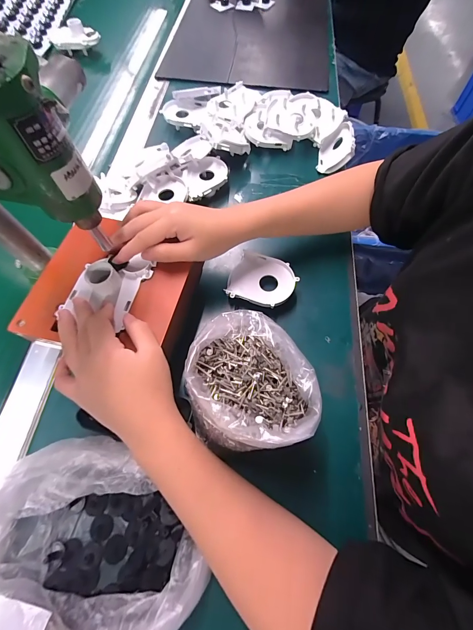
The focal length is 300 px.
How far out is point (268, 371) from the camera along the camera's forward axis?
0.878 ft

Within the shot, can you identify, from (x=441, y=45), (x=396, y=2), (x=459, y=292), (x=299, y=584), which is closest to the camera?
(x=459, y=292)

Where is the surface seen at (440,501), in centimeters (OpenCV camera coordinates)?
(12.8, 11.5, 19.4)

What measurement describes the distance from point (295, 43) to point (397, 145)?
37.7cm

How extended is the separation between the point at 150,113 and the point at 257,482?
2.011ft

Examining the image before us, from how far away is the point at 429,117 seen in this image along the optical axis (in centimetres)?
139.7

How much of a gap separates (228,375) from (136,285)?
0.457 ft

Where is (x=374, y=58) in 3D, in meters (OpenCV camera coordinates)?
(0.446, -0.834, 0.851)

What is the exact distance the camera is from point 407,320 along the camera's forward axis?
23.7cm

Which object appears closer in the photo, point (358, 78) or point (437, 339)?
point (437, 339)

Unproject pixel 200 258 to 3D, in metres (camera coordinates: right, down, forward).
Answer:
(-0.037, -0.063, 0.322)

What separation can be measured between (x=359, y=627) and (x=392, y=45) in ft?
4.263

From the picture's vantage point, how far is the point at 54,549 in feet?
0.999

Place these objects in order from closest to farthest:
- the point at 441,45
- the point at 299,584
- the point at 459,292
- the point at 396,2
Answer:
the point at 459,292
the point at 299,584
the point at 396,2
the point at 441,45

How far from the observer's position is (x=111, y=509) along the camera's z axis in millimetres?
321

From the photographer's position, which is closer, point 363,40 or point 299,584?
point 299,584

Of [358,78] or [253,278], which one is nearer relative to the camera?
[253,278]

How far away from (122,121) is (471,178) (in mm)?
550

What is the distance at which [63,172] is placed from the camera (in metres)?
0.202

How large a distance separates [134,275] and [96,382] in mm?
114

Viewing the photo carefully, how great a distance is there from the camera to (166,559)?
293 millimetres

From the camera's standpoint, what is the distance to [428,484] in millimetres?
201

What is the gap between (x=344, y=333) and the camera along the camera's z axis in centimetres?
36.9
